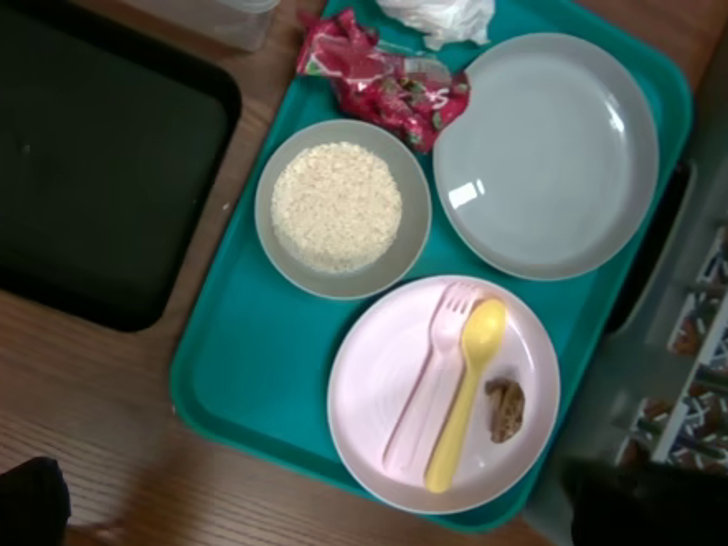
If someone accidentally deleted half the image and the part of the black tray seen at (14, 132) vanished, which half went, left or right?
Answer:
left
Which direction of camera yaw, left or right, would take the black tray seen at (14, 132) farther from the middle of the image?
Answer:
right
